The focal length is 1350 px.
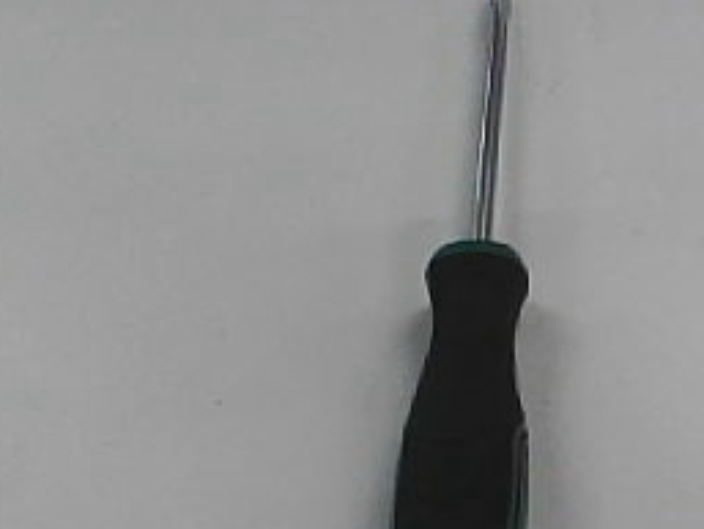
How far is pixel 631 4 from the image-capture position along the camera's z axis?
38.8 centimetres

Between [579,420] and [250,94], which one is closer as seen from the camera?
[579,420]

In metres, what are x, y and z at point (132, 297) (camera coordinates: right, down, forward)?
(-0.055, 0.009, 0.354)

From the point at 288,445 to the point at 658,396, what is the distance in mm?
90

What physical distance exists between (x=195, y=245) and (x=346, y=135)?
5.1 cm

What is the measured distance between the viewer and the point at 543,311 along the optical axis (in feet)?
1.112

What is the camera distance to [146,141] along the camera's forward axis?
381 millimetres

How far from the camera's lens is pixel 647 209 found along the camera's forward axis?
351mm

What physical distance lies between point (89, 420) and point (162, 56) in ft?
0.373

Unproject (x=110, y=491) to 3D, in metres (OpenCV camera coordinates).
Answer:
(-0.057, 0.054, 0.326)

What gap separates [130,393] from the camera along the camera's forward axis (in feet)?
1.114

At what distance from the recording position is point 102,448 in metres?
0.333

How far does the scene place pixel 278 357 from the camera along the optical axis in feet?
1.117

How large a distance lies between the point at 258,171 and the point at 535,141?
2.95 inches

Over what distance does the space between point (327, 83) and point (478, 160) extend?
5.0cm

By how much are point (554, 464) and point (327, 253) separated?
0.083m

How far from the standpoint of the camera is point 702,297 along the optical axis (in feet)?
1.100

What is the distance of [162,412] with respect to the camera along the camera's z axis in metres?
0.336

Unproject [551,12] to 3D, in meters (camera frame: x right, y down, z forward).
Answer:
(0.057, -0.072, 0.389)
